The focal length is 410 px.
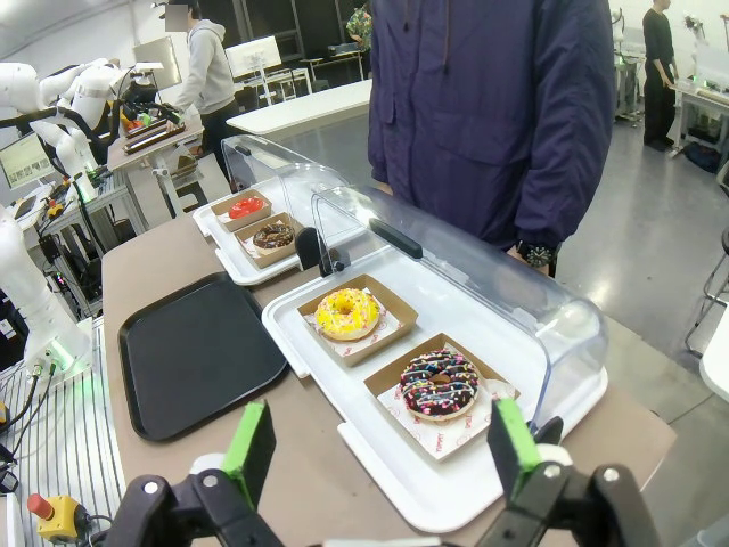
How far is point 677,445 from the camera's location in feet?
3.122

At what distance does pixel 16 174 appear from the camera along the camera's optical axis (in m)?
1.996

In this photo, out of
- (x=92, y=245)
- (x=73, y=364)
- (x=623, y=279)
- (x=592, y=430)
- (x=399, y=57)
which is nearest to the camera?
(x=592, y=430)

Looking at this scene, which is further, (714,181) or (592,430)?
(714,181)

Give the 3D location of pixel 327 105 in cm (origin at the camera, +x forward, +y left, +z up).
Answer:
(192.9, 18.9, 88.7)

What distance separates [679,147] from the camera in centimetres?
276.9

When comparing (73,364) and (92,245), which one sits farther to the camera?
(92,245)

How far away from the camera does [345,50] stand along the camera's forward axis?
15.542 feet

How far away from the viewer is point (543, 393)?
33.0 centimetres

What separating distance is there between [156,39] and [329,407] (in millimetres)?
4790

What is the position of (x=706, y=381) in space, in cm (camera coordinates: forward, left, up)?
(41.9, -47.8, -13.9)

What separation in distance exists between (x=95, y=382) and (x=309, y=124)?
141.1cm

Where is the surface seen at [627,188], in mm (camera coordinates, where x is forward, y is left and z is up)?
(2497, -1892, 676)

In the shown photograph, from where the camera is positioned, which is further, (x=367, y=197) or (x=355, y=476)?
(x=367, y=197)

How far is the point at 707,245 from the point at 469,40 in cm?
235.9

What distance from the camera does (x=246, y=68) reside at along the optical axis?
373.6cm

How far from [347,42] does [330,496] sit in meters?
5.601

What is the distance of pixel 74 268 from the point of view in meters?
2.149

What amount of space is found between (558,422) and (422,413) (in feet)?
0.502

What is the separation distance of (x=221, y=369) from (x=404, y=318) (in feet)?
0.934

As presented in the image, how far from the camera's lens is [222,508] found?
0.278 ft

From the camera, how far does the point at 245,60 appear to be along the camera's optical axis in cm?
368.9

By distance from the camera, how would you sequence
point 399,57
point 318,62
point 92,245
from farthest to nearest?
point 318,62 > point 92,245 > point 399,57
